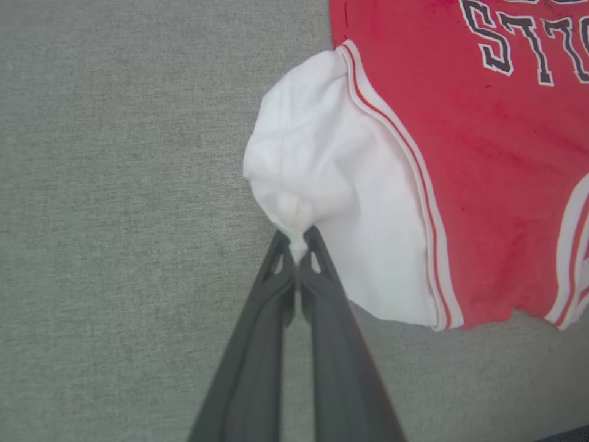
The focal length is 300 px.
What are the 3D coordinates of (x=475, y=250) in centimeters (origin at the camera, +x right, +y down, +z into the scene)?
(9.9, 1.6, 15.8)

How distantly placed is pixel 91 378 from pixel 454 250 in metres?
0.19

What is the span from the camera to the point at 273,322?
68 mm

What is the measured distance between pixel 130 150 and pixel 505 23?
0.871ft

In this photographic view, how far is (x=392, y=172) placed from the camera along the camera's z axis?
0.16m

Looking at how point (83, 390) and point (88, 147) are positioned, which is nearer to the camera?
point (83, 390)

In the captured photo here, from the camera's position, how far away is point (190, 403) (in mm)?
142

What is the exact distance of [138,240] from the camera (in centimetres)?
15.4

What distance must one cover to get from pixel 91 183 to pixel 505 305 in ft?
0.73

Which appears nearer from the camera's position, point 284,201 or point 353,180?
point 284,201

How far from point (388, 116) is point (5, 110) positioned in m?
0.22

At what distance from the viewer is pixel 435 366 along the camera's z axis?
0.501 ft

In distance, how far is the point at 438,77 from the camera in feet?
0.60

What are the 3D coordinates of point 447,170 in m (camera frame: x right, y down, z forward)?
(0.088, -0.029, 0.167)

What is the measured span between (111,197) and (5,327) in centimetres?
7.8

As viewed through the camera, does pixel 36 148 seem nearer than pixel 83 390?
No

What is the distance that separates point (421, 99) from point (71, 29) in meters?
0.23

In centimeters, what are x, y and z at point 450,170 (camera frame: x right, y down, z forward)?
(9.0, -2.9, 16.7)

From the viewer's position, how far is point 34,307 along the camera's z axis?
0.484 ft

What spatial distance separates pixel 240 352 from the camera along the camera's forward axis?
0.06 m

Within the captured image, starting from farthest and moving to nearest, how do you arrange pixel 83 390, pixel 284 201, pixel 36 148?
pixel 36 148 → pixel 83 390 → pixel 284 201

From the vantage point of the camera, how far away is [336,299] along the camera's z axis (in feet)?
0.23

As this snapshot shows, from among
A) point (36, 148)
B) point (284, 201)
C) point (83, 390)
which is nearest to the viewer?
point (284, 201)
